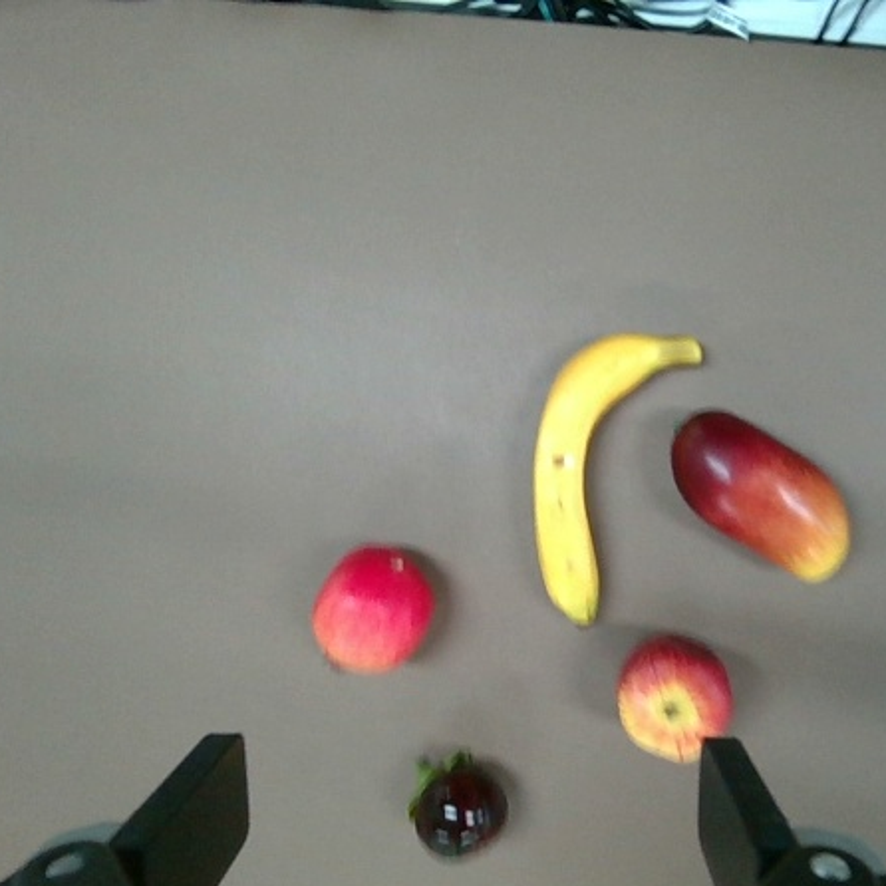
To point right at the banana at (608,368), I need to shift 6 centimetres to the right and 11 centimetres up.
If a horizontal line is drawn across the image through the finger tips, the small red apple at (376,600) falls above it.
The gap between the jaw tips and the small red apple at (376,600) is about 32 centimetres.
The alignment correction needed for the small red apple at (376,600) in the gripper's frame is 8 centimetres to the left and 4 centimetres down.
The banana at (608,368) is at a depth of 47 centimetres.
